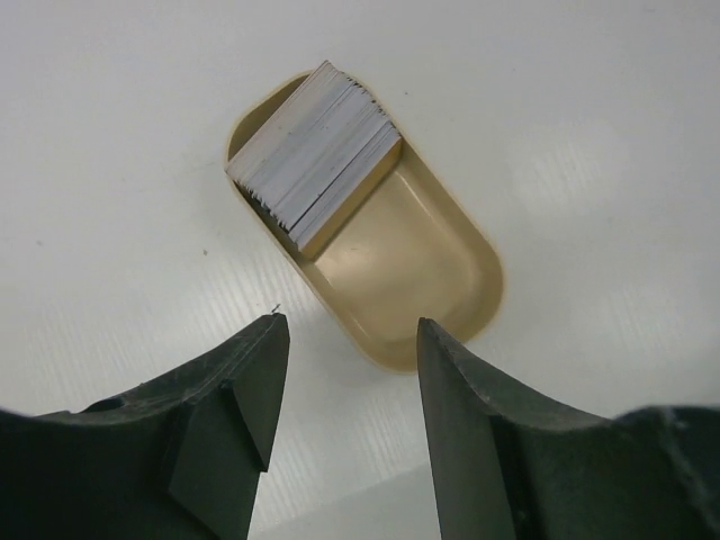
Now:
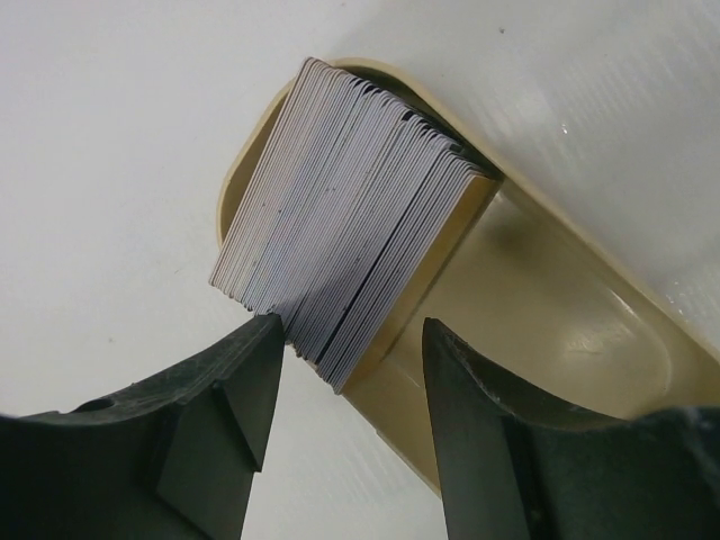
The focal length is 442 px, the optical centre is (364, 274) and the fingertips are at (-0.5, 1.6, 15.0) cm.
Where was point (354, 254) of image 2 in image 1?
[331, 164]
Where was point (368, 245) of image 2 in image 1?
[340, 160]
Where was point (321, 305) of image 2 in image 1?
[303, 191]
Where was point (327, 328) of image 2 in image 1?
[304, 206]
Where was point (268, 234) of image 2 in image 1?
[278, 145]
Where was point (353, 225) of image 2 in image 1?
[334, 147]
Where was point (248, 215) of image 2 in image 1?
[267, 132]
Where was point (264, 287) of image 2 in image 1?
[268, 175]
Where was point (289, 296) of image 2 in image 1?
[285, 182]
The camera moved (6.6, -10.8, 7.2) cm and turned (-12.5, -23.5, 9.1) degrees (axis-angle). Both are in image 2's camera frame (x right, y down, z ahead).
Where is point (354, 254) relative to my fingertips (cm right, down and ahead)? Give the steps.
In image 1: (331, 164)
Lens distortion: small
Without the rotation = (331, 164) rotated by (12.5, 23.5, -9.1) degrees = (495, 36)
Shift in y = 36 - 254 = -218 px
Pixels from centre = 36 - 274 = -238 px
Depth = (focal length · move down - pixels from centre · move ahead) / shift = (442 · (-10.8) - (-238) · 7.2) / (-218) = (-4773.6 - (-1713.6)) / (-218) = -3060 / (-218) = 14.0 cm
Right of the camera = (x - centre x) · depth / focal length = (354 - 364) · 14.0 / 442 = -0.3 cm
Down from the camera = (y - centre y) · depth / focal length = (254 - 274) · 14.0 / 442 = -0.6 cm
Offset = (right, down, depth) - fingertips = (-0.3, -0.6, 14.0) - (-0.5, 1.6, 15.0) = (0.2, -2.2, -1.0) cm
Is that point where the fingertips would close? no
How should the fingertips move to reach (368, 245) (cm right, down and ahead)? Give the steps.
In image 1: (340, 160)
Lens distortion: small
Without the rotation = (340, 160) rotated by (12.5, 23.5, -9.1) degrees = (505, 28)
Shift in y = 28 - 245 = -217 px
Pixels from centre = 28 - 274 = -246 px
Depth = (focal length · move down - pixels from centre · move ahead) / shift = (442 · (-10.8) - (-246) · 7.2) / (-217) = (-4773.6 - (-1771.2)) / (-217) = -3002.4 / (-217) = 13.8 cm
Right of the camera = (x - centre x) · depth / focal length = (368 - 364) · 13.8 / 442 = 0.1 cm
Down from the camera = (y - centre y) · depth / focal length = (245 - 274) · 13.8 / 442 = -0.9 cm
Offset = (right, down, depth) - fingertips = (0.1, -0.9, 13.8) - (-0.5, 1.6, 15.0) = (0.6, -2.5, -1.2) cm
Is that point where the fingertips would close? no
